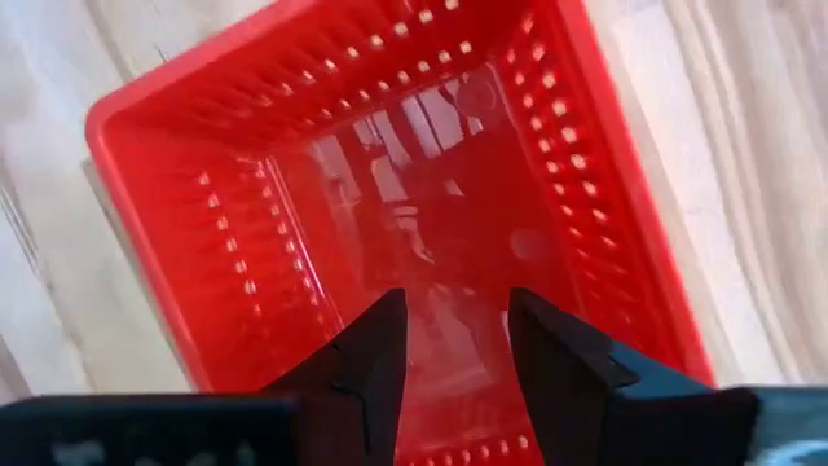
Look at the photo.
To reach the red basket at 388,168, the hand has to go left.
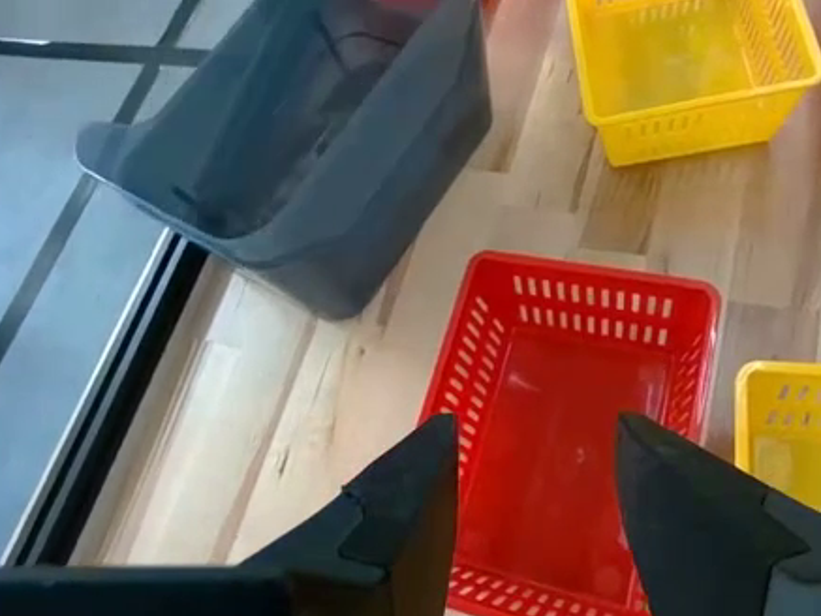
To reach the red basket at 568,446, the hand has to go right.
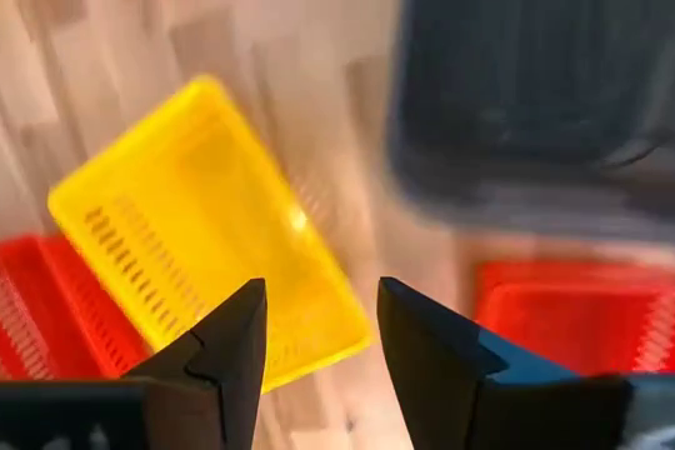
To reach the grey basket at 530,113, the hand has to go right.
